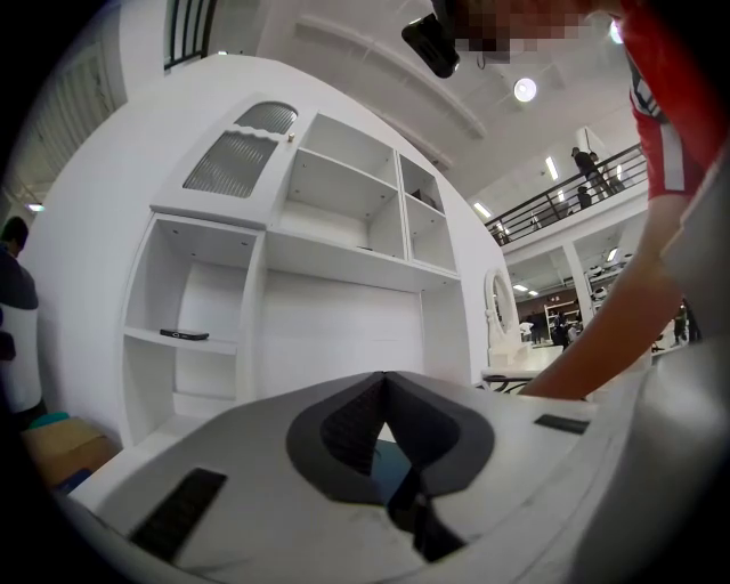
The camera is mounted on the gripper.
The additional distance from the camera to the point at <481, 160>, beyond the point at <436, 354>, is 92.9 inches.
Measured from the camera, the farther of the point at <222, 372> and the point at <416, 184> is the point at <416, 184>.
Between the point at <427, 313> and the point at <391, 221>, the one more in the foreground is the point at <391, 221>.
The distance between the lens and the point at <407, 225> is 22.0 inches.
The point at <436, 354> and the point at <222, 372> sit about 30.9 inches from each other.
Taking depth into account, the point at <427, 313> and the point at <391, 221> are 17.1 inches apart.
